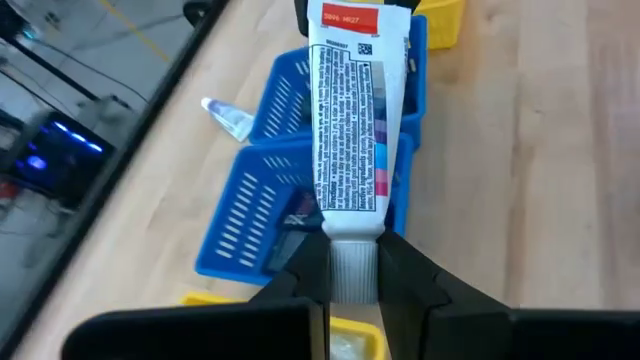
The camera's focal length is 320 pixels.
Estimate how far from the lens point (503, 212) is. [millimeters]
About 220mm.

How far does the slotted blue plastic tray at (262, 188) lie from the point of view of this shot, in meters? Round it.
About 0.30m.

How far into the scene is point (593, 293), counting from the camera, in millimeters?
About 179mm.

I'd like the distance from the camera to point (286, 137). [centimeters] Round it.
About 27cm.

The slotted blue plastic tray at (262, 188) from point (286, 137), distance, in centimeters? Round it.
About 6cm.

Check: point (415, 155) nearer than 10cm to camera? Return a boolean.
False

